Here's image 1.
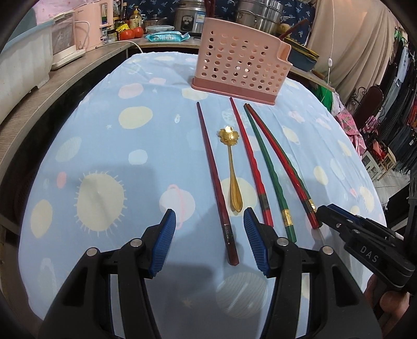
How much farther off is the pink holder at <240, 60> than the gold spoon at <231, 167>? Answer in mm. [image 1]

48 millimeters

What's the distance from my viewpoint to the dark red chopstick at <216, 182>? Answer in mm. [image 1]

172 millimeters

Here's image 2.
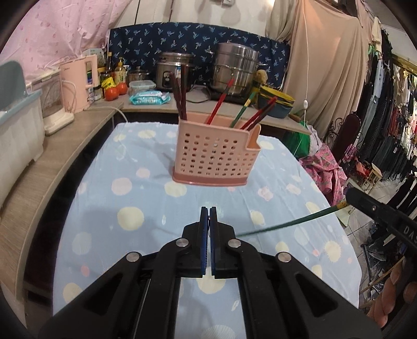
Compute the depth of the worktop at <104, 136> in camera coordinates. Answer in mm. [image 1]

181 millimeters

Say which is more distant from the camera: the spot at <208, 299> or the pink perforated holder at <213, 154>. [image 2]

the pink perforated holder at <213, 154>

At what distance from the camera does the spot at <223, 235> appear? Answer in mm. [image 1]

140 millimeters

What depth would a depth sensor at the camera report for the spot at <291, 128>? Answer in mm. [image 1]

266 millimeters

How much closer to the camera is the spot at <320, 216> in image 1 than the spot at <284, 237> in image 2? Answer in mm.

140 millimeters

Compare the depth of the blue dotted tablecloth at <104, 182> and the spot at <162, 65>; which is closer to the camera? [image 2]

the blue dotted tablecloth at <104, 182>

